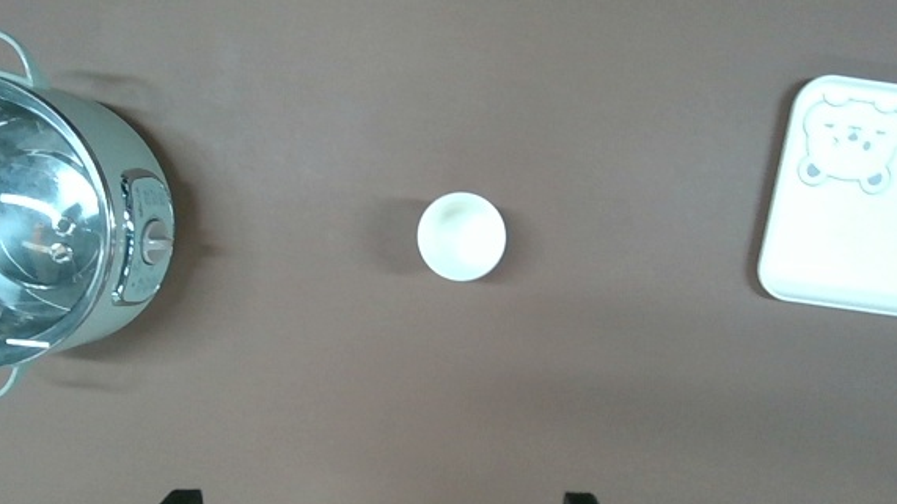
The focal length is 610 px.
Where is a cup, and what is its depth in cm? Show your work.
Pixel: (459, 233)
Edges: (461, 192), (461, 280)
Apparent size = 280 - 192 = 88 px
Actual size ≈ 7.8 cm
Depth = focal length * actual size / apparent size = 610 * 7.8 / 88 = 54.1 cm
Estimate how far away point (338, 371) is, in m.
0.641
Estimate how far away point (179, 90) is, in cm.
60.6
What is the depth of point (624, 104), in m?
0.599
